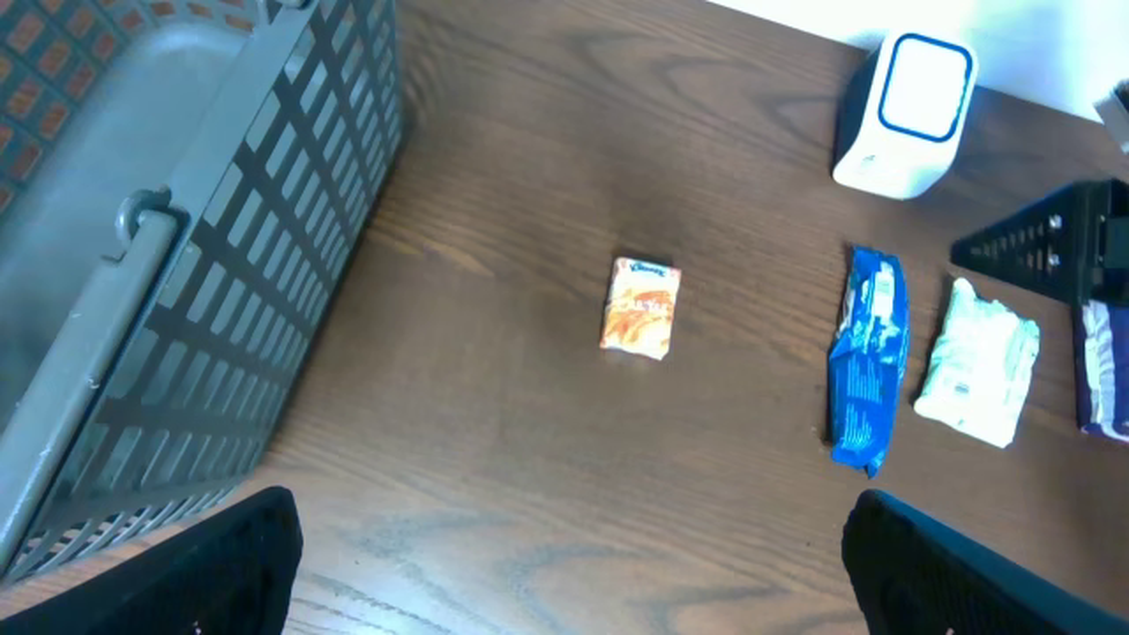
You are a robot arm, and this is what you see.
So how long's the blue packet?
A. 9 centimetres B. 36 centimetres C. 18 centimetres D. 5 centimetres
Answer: C.
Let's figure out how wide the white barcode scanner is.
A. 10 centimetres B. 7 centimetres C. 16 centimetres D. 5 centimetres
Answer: A.
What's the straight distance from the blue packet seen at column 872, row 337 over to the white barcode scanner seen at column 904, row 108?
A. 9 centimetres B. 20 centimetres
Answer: B.
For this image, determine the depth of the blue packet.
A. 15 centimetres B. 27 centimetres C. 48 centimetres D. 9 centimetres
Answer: C.
